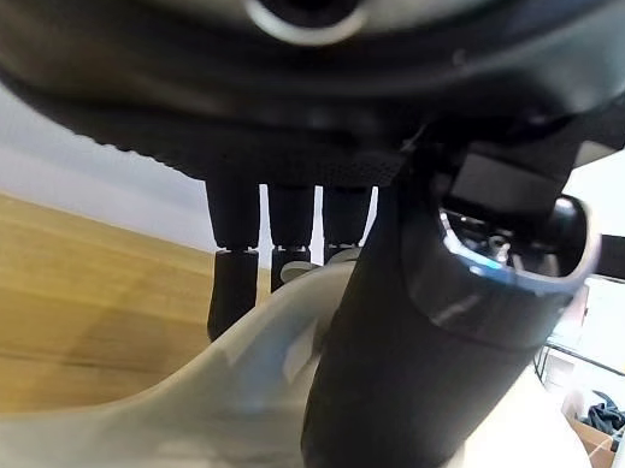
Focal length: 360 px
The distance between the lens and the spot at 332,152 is 67 mm.
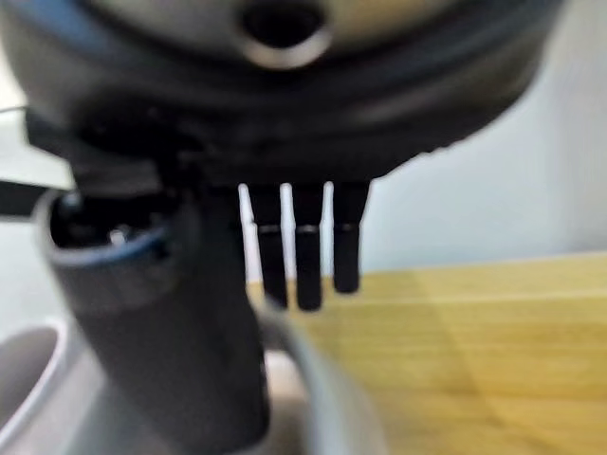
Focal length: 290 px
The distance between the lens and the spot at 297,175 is 68 mm.
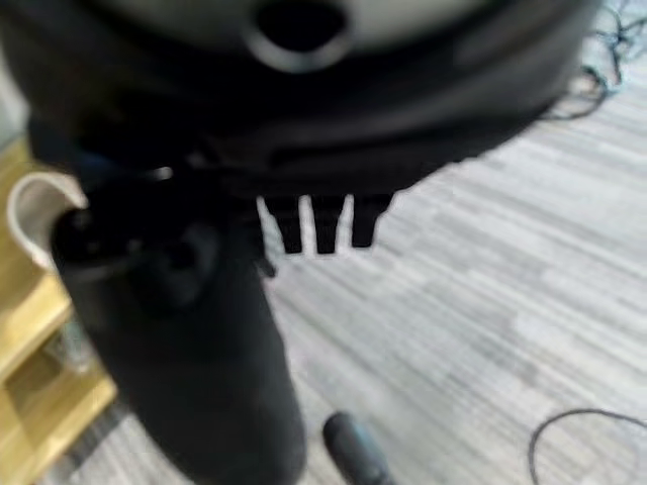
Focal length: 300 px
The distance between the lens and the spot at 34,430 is 460 mm.
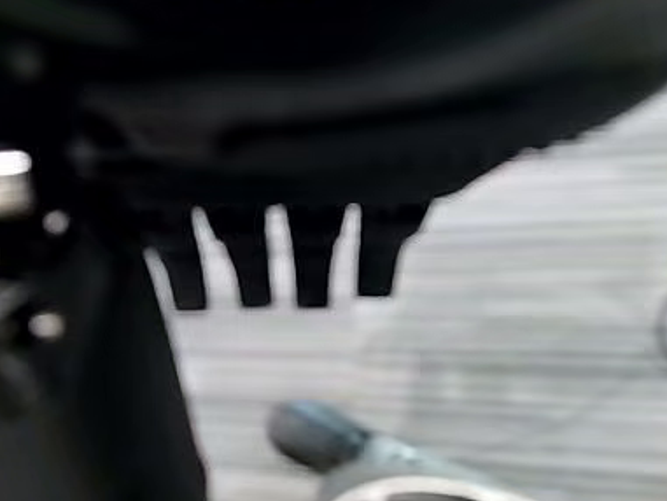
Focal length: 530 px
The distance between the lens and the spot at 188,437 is 76 mm.
